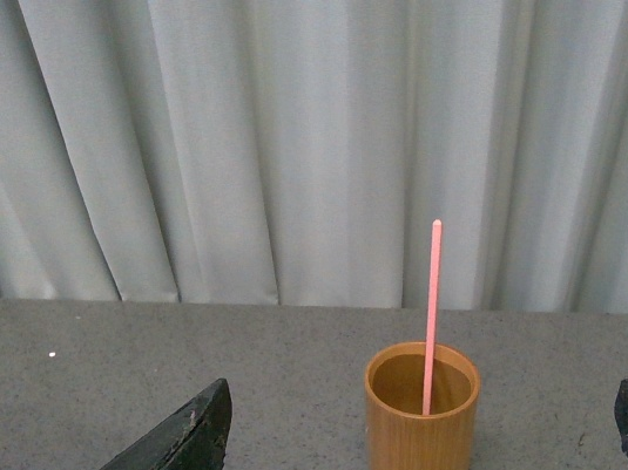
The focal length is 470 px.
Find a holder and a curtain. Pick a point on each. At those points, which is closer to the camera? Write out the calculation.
Holder: pixel (421, 437), depth ≈ 31.1 cm
Curtain: pixel (353, 141), depth ≈ 52.1 cm
Comparison: 31.1 < 52.1
Closer: holder
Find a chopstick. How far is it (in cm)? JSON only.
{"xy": [431, 314], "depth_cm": 35.9}
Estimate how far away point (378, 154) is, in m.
0.534
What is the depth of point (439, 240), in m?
0.356
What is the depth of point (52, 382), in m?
0.513
